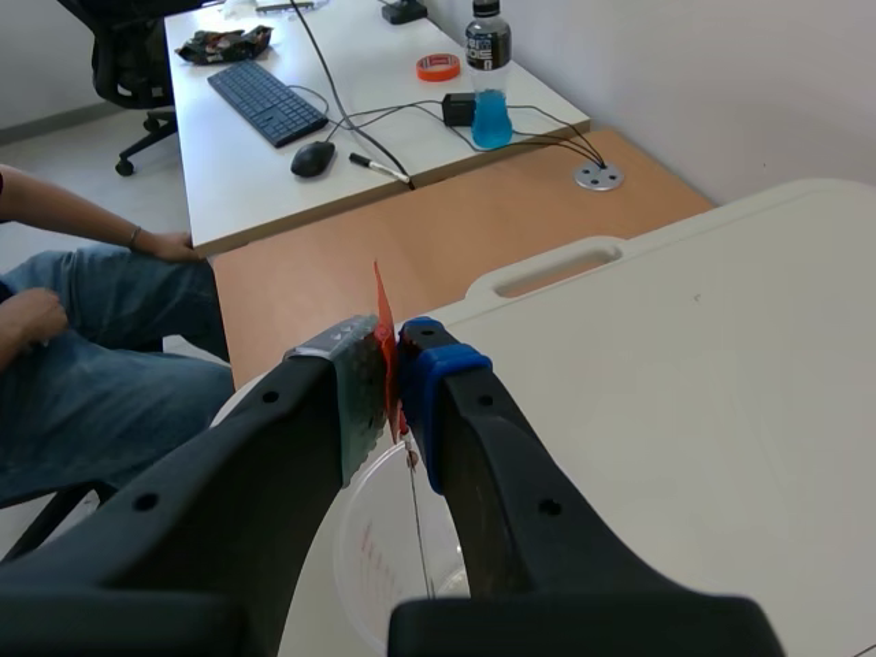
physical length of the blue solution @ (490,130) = 3.5 inches
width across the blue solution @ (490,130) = 2.3 inches
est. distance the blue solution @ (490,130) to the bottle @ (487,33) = 6.2 inches
